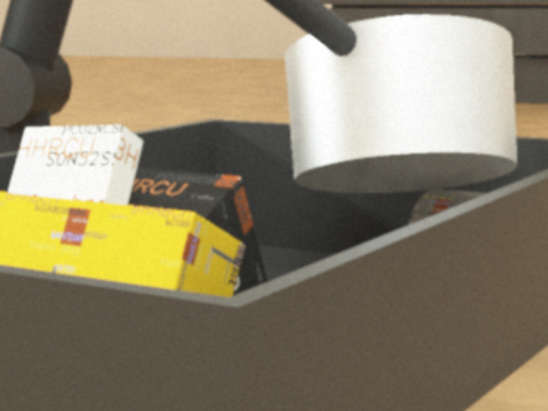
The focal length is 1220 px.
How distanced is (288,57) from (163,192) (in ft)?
0.47

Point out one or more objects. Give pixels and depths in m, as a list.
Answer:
- pot (381, 85): 0.845 m
- box (78, 163): 0.836 m

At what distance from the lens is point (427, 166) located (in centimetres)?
89.1

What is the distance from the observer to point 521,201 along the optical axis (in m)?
0.77

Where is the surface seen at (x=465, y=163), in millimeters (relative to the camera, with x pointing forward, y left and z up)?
(887, -138, 30)

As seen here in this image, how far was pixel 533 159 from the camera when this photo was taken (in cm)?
102.0

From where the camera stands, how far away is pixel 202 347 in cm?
49.0

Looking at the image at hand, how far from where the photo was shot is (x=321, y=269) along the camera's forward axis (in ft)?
1.78

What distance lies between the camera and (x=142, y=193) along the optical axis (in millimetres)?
871

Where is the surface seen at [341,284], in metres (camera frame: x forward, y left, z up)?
(0.556, -0.031, -0.036)

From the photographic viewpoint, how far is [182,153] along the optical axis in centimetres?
112.8

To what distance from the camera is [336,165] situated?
86.8 centimetres
